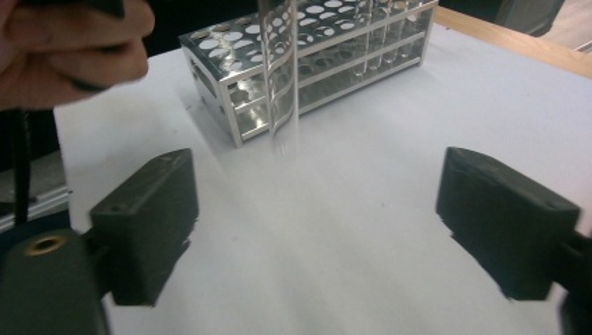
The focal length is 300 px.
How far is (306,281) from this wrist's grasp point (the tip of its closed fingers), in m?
0.107

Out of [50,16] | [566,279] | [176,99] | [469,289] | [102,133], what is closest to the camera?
[566,279]

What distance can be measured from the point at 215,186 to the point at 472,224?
0.210 meters

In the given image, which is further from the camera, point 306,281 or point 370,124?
point 370,124

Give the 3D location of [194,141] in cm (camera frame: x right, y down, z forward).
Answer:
(-9.9, -2.5, 29.8)

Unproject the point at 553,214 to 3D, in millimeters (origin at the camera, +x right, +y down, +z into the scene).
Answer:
(54, 10, 63)

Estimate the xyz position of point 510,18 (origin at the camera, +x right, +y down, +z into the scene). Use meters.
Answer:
(0.967, -0.670, 1.356)

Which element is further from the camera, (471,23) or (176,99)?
(471,23)

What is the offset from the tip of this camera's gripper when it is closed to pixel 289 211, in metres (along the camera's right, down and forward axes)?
(-0.013, 0.027, 0.121)

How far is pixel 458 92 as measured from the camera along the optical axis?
319mm

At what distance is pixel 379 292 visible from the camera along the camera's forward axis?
0.615 feet

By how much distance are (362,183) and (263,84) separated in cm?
12.5

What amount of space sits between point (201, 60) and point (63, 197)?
1.232 metres

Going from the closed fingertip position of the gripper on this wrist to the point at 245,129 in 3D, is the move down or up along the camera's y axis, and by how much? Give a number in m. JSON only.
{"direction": "up", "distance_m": 0.042}

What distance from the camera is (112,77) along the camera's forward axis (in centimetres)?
16.3

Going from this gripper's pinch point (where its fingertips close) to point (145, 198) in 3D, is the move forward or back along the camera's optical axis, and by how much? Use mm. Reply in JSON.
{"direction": "back", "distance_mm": 41}

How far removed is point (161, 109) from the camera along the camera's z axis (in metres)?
0.339

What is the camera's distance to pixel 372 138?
28.1 centimetres

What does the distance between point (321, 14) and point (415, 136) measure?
0.501ft

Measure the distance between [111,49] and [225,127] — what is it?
13.1 cm

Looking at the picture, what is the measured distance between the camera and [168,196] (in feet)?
0.265

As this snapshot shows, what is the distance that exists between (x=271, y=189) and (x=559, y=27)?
240.1 centimetres

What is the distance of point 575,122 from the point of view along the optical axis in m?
0.276

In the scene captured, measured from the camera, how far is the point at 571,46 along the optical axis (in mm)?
1661

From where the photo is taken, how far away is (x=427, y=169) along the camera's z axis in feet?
0.825

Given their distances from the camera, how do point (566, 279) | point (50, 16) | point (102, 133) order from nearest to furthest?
point (566, 279) → point (50, 16) → point (102, 133)

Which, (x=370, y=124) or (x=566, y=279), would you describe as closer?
(x=566, y=279)
